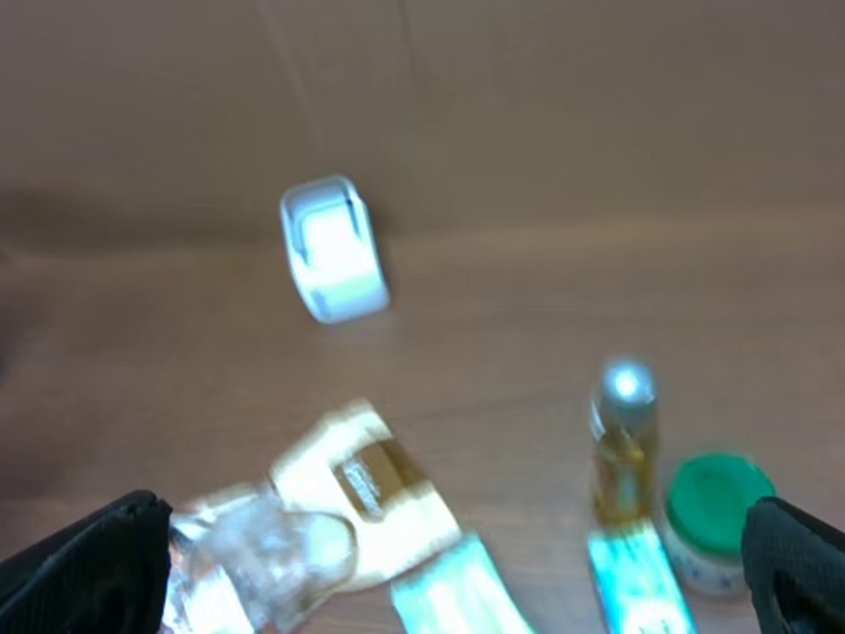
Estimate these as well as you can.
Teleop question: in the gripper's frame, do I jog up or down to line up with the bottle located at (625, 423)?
down

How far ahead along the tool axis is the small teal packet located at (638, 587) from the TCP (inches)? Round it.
8

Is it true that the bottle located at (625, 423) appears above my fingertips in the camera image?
yes

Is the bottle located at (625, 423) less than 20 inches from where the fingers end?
yes

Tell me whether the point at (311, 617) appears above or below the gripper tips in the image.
below

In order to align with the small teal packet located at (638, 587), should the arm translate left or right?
right

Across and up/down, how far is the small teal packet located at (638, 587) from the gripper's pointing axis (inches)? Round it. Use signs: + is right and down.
4, 10

